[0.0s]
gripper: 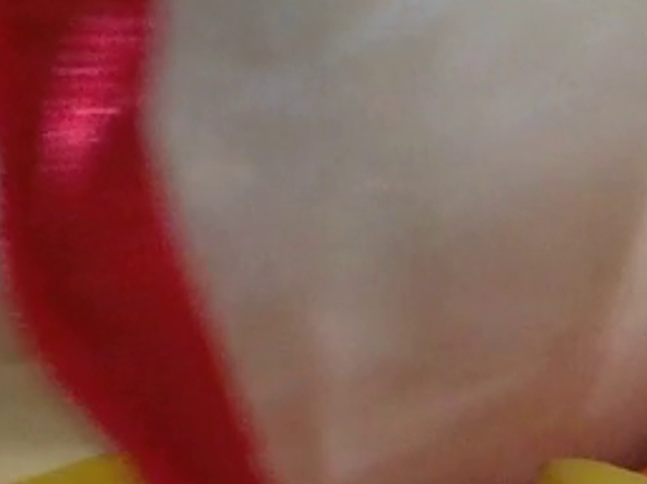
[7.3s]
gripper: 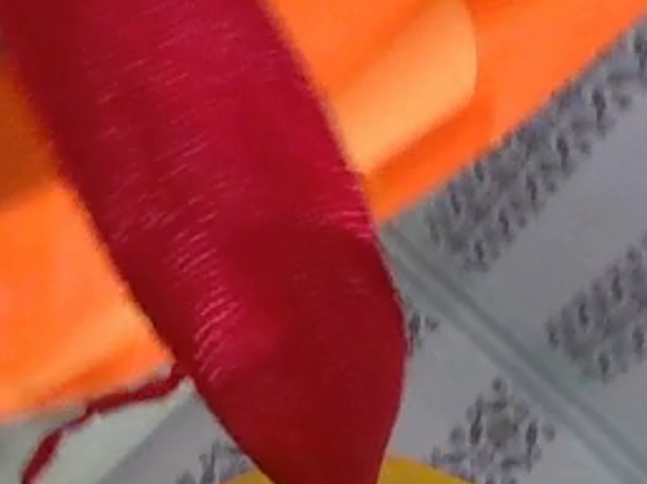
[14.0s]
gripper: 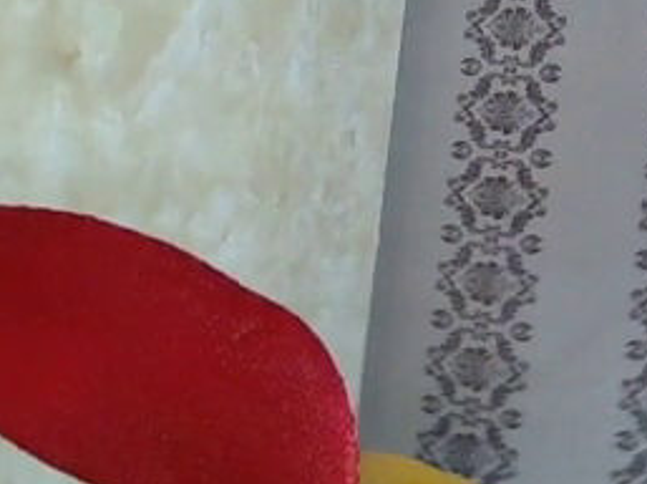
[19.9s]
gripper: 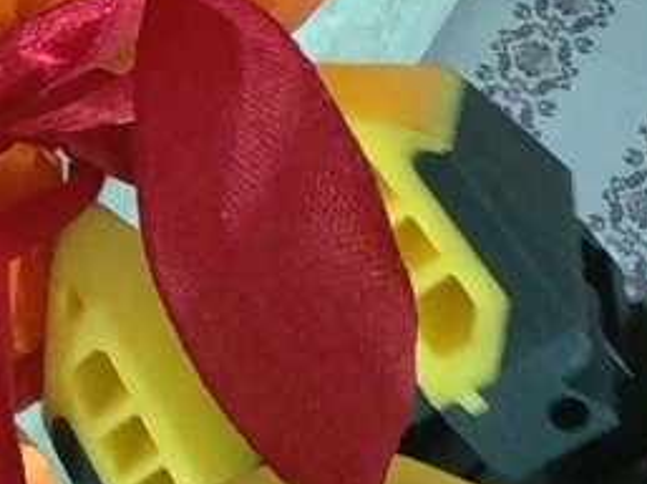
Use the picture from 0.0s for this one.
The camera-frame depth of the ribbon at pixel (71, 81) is 0.059 m.
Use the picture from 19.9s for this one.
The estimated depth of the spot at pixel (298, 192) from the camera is 0.081 m.
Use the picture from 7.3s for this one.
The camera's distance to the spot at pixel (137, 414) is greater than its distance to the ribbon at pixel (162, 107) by 0.586 m.
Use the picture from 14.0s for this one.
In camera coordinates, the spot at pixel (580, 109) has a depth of 0.670 m.
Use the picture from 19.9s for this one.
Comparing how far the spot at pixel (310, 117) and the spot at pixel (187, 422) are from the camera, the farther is the spot at pixel (187, 422).
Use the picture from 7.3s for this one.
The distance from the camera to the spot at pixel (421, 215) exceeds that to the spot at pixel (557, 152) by 0.181 m.
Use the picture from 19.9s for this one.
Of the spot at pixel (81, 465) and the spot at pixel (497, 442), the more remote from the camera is the spot at pixel (81, 465).
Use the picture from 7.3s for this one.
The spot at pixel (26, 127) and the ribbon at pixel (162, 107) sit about 0.107 m from each other.
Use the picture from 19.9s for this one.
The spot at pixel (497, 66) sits 0.777 m from the camera.
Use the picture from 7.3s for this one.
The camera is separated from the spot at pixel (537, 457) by 0.842 m.
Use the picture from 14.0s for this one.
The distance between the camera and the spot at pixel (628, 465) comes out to 0.663 m.
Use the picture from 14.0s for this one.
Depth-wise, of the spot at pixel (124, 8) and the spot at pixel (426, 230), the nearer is the spot at pixel (124, 8).
